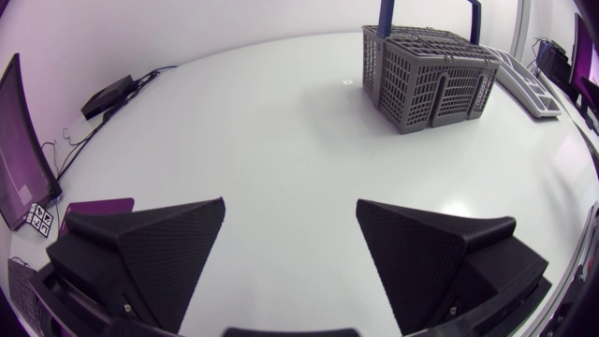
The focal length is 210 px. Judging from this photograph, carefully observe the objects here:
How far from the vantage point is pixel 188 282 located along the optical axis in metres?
0.070

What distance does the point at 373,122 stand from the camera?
0.298 metres

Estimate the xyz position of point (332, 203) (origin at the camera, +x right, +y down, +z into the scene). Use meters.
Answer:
(0.045, 0.054, 0.218)

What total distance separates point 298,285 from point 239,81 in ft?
1.382

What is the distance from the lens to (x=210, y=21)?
57.1 cm

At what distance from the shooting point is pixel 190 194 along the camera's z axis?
24.9 centimetres

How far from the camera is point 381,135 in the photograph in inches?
10.93

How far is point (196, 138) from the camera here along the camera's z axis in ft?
1.082

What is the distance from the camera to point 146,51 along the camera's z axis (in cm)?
58.2

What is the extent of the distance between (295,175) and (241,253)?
10.9 centimetres

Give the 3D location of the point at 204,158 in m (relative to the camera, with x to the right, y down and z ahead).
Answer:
(-0.126, 0.009, 0.291)

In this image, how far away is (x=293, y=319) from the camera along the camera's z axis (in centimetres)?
14.0

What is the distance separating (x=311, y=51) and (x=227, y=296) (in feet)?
1.840

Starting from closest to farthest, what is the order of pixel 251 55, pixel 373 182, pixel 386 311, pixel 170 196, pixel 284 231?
pixel 386 311 < pixel 284 231 < pixel 373 182 < pixel 170 196 < pixel 251 55

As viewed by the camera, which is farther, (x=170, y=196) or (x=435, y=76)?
(x=170, y=196)

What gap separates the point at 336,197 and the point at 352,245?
0.058 metres

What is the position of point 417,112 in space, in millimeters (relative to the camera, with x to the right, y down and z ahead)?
(173, -54, 248)

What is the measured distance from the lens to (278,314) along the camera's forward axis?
145mm

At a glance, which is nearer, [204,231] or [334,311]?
[204,231]

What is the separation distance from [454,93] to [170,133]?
48.5 centimetres

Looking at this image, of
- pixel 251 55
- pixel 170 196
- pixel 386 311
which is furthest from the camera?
pixel 251 55

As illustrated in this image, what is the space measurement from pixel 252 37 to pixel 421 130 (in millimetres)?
613

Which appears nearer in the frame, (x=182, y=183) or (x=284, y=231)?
(x=284, y=231)
